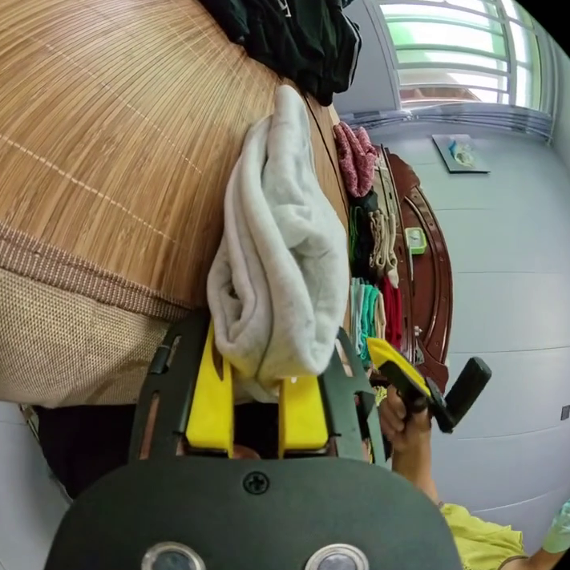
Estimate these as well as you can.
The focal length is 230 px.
Prompt: What is the distance between the camera and the spot at (414, 297)?
[1] 2.59 metres
[2] 3.63 metres
[3] 1.85 metres
Response: [3] 1.85 metres

Prompt: Is the distance from the camera to the spot at (442, 298) greater than the distance to the spot at (329, 177)?
[1] Yes
[2] No
Response: [1] Yes

Prompt: Let me know the depth of the spot at (389, 224).
[1] 0.13 metres
[2] 0.29 metres
[3] 1.38 metres
[4] 0.63 metres
Response: [3] 1.38 metres

Prompt: 0.2 metres — is the spot at (89, 183) closer than that to the camera?
[1] Yes
[2] No
Response: [1] Yes

Prompt: Is the spot at (82, 317) nearer the camera than the spot at (444, 385), or is it the reverse?
[1] the spot at (82, 317)
[2] the spot at (444, 385)
Response: [1] the spot at (82, 317)

